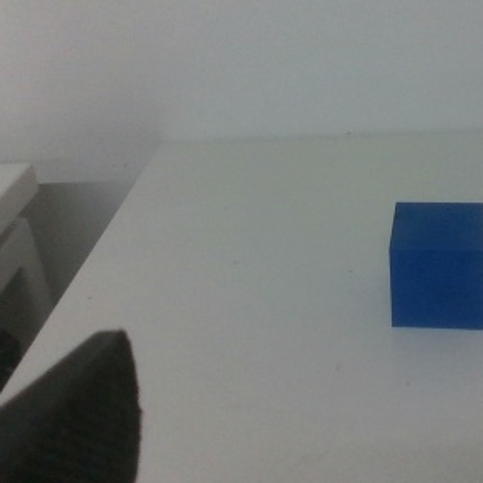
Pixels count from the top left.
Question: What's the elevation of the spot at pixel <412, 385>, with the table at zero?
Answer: Approx. 0.0 centimetres

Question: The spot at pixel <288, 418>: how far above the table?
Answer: Approx. 0.0 centimetres

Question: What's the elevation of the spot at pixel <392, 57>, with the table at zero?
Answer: Approx. 7.1 centimetres

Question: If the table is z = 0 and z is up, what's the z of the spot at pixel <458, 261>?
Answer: Approx. 4.6 centimetres

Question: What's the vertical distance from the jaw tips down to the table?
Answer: Approx. 17.7 centimetres

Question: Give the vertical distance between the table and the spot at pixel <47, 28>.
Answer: Approx. 11.3 centimetres

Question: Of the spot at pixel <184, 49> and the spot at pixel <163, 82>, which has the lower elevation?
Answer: The spot at pixel <163, 82>

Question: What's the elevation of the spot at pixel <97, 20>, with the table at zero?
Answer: Approx. 11.7 centimetres

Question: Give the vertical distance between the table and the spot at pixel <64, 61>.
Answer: Approx. 8.4 centimetres

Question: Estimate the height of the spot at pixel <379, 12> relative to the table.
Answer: Approx. 10.9 centimetres

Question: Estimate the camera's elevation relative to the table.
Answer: Approx. 25.8 centimetres

